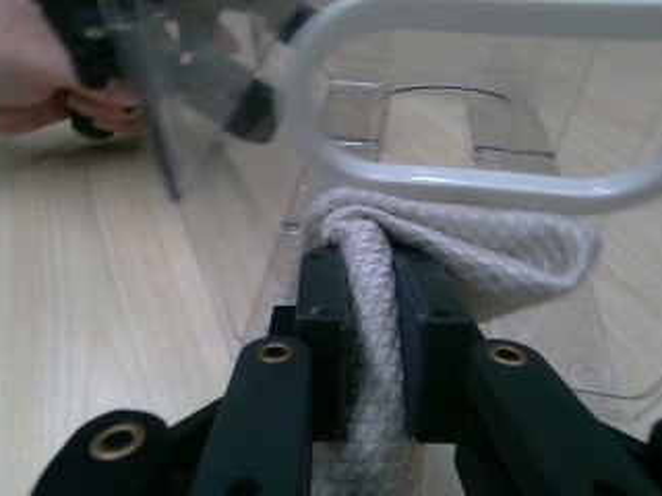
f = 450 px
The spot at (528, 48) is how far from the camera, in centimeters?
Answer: Depth: 38.7 cm.
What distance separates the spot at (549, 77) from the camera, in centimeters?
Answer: Depth: 34.8 cm.
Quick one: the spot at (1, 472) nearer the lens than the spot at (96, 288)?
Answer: Yep
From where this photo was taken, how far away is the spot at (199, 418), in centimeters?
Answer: I'd estimate 6.8 cm.
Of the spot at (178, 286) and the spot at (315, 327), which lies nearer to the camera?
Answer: The spot at (315, 327) is closer to the camera.
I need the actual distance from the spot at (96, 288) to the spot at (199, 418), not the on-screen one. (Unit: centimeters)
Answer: The distance is about 15.8 cm.
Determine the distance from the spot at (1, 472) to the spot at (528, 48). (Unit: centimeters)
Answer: Just about 44.3 cm.
